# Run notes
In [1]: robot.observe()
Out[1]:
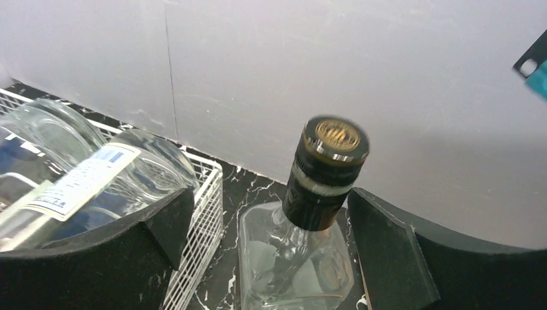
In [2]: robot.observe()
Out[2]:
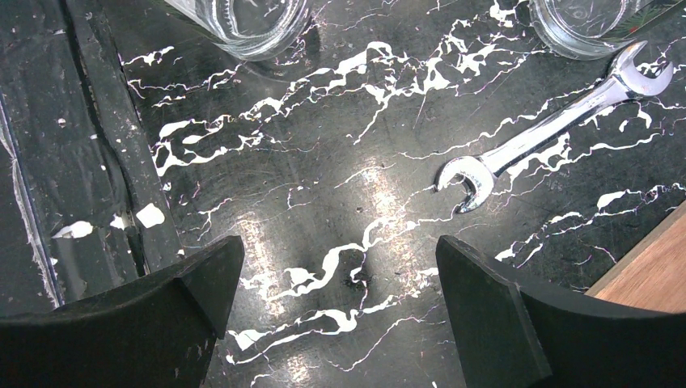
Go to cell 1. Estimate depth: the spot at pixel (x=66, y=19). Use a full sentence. In camera coordinates, the spot at pixel (x=66, y=19) has a depth of 40.1 cm.
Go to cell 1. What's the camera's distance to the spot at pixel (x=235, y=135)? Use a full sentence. The distance between the lens and the spot at pixel (x=235, y=135) is 43.3 cm.
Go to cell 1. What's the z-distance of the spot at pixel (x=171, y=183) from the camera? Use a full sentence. The camera depth at the spot at pixel (x=171, y=183) is 23.3 cm.
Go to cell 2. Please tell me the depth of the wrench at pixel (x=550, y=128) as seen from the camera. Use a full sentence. As far as I can tell, the wrench at pixel (x=550, y=128) is 29.0 cm from the camera.
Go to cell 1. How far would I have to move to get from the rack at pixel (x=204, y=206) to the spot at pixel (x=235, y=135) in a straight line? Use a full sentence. distance from the rack at pixel (x=204, y=206) to the spot at pixel (x=235, y=135) is roughly 19.3 cm
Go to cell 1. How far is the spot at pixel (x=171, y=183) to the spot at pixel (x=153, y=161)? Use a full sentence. Measured point to point, the spot at pixel (x=171, y=183) and the spot at pixel (x=153, y=161) are 2.5 cm apart.
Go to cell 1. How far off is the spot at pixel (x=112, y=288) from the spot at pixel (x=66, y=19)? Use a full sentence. A straight line from the spot at pixel (x=66, y=19) to the spot at pixel (x=112, y=288) would be 47.8 cm long.
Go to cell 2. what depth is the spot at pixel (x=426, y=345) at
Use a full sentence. As far as I can tell, the spot at pixel (x=426, y=345) is 27.3 cm from the camera.
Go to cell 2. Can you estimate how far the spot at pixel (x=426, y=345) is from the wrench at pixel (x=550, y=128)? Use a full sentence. The straight-line distance between the wrench at pixel (x=550, y=128) and the spot at pixel (x=426, y=345) is 20.4 cm.
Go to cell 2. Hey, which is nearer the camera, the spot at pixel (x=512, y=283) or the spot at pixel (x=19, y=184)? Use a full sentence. Measured from the camera, the closer of the spot at pixel (x=512, y=283) and the spot at pixel (x=19, y=184) is the spot at pixel (x=512, y=283).
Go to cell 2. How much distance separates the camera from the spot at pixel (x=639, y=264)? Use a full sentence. The camera depth at the spot at pixel (x=639, y=264) is 26.9 cm.
